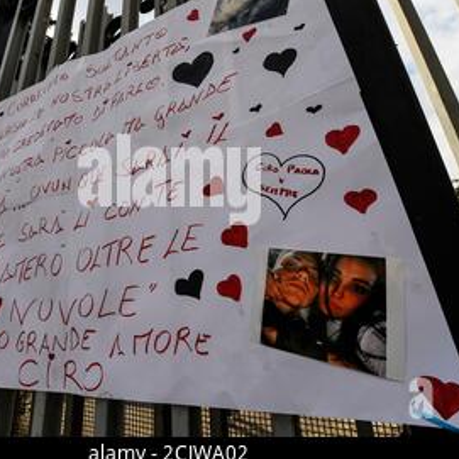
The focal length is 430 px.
**How much is the distance from the point at (75, 329) to the photo of two people at (327, 309)? Round it.**
~41 centimeters

**Camera distance of the point at (75, 329)? Round it.**
~71 centimeters

**If I'm looking through this camera, how far away is the photo of two people at (327, 309)? Round it.**
~54 centimeters

**What's the depth to the point at (94, 302)? Round it.**
~71 centimeters

